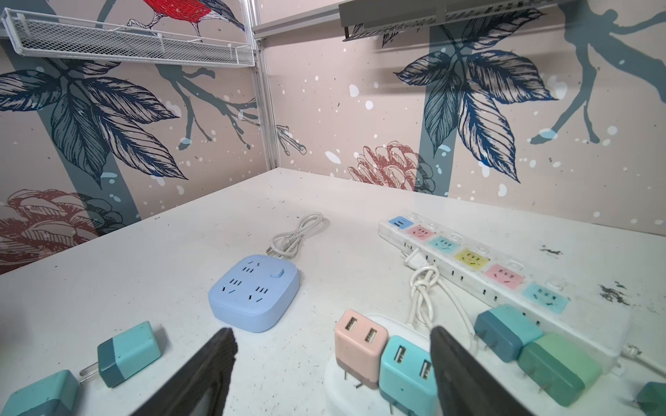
[INFO] tool-frame planar gripper move to the cyan plug at pixel (403,367): Right by 2.0 in; down by 3.2 in
[INFO] hand lateral shift for the pink plug at pixel (360,346): Right by 0.9 in
[INFO] the long white power strip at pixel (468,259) z-depth: 12.9 in
[INFO] the pink plug at pixel (360,346) vertical offset from gripper line, tool frame: Down by 3.3 in
[INFO] camera range to the cyan plug at pixel (403,367): 6.4 in
[INFO] tool-frame up/down offset to the small white socket at pixel (335,381): Down by 5.1 in
[INFO] lens-to-light-blue square socket at pixel (254,291) distance: 11.6 in
